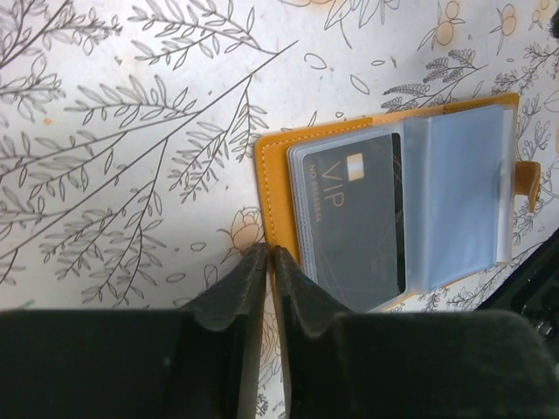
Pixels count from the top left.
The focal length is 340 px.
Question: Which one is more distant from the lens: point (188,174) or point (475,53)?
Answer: Point (475,53)

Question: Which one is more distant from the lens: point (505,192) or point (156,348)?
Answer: Point (505,192)

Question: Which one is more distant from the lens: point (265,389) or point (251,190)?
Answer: Point (265,389)

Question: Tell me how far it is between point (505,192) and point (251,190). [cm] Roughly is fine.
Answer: ~15 centimetres

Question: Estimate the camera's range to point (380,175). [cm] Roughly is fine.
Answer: ~16 centimetres

